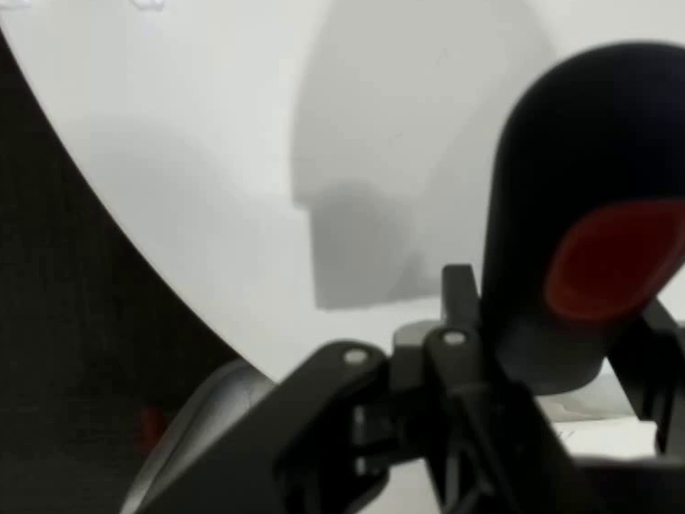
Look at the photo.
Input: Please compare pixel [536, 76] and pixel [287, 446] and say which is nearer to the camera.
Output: Comparing pixel [536, 76] and pixel [287, 446], the smaller distance from the camera belongs to pixel [287, 446].
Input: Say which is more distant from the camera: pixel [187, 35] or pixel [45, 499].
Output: Checking pixel [187, 35] against pixel [45, 499], the farther from the camera turns out to be pixel [45, 499].
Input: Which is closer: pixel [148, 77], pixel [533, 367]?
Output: Looking at pixel [148, 77] and pixel [533, 367], what sits nearer the lens is pixel [533, 367].
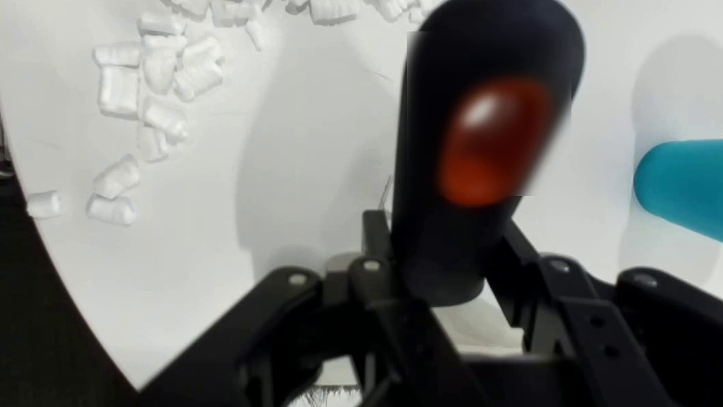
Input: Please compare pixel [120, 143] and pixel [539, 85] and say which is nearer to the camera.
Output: Comparing pixel [120, 143] and pixel [539, 85], the smaller distance from the camera belongs to pixel [539, 85].
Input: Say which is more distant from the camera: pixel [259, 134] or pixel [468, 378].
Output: Checking pixel [259, 134] against pixel [468, 378], the farther from the camera turns out to be pixel [259, 134].
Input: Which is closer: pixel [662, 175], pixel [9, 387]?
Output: Looking at pixel [662, 175] and pixel [9, 387], what sits nearer the lens is pixel [662, 175].
